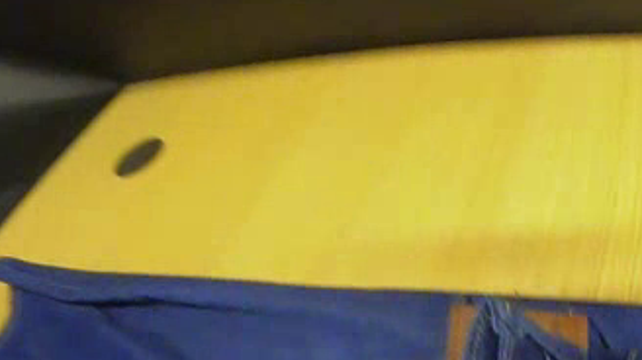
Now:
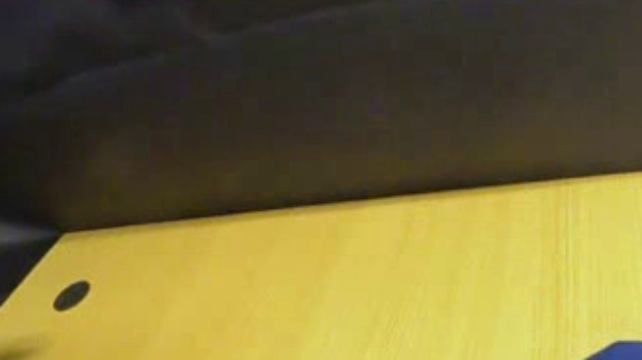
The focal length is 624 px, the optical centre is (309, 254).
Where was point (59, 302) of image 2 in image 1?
[122, 166]
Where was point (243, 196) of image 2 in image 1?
[391, 25]
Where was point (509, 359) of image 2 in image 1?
out of view
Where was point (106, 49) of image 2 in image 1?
out of view
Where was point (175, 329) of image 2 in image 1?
[294, 203]
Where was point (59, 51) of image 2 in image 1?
out of view
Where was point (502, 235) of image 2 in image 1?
out of view
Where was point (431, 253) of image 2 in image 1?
out of view
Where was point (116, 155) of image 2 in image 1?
out of view
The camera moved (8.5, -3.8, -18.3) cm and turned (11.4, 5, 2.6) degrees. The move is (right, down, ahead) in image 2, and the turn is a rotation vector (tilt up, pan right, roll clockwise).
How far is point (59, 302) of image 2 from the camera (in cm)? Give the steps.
Same point in image 1: (122, 166)
Lens distortion: too large to triangulate
Estimated depth ≈ 73.8 cm
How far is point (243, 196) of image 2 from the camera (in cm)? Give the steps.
Same point in image 1: (391, 25)
Lens distortion: too large to triangulate
Estimated depth ≈ 66.4 cm
